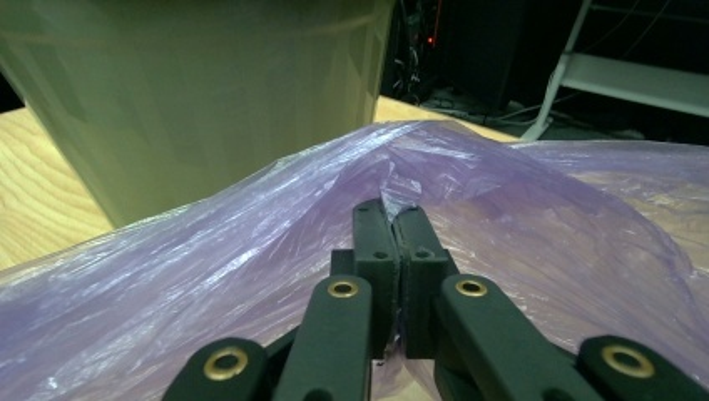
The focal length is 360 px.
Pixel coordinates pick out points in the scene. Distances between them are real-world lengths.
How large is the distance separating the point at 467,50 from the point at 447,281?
75.21 inches

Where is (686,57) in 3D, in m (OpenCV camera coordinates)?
(1.349, -0.581, 1.469)

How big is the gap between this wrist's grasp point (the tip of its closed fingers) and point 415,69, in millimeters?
1926

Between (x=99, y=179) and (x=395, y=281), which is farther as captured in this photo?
(x=99, y=179)

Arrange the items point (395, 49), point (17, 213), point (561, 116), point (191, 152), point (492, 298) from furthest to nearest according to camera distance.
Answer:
point (561, 116)
point (395, 49)
point (17, 213)
point (191, 152)
point (492, 298)

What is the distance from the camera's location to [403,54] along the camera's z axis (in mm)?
1789

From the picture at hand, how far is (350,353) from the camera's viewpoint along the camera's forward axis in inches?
2.10

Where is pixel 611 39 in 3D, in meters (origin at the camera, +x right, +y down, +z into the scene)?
(1.122, -0.704, 1.572)

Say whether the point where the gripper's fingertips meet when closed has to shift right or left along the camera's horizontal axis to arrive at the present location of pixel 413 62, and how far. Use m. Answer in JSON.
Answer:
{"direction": "right", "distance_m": 0.299}

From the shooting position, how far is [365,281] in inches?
2.76

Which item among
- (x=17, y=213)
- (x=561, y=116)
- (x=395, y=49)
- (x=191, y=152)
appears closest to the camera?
(x=191, y=152)

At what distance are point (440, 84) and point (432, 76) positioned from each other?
130mm

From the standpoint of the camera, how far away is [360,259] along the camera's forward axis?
7.6 centimetres

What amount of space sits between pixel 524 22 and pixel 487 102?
0.377 m

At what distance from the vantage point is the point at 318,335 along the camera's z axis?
0.188 ft

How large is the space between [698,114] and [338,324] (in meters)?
2.002

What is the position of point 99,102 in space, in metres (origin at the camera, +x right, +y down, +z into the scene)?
(-0.096, -0.037, 0.137)

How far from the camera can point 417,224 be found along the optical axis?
9.1 cm

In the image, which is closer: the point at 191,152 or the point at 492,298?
the point at 492,298

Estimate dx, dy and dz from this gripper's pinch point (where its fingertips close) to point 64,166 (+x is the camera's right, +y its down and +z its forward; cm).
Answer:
(-29.6, -4.1, 24.6)

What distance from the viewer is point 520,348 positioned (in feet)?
0.176

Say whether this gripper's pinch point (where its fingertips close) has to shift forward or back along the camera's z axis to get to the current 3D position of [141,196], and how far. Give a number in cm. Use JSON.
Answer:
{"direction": "forward", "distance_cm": 6.3}

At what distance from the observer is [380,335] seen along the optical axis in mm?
79

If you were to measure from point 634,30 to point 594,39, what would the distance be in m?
0.139

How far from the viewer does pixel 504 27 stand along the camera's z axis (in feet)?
4.915

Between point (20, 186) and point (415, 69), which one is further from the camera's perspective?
point (415, 69)

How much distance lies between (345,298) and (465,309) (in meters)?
0.021
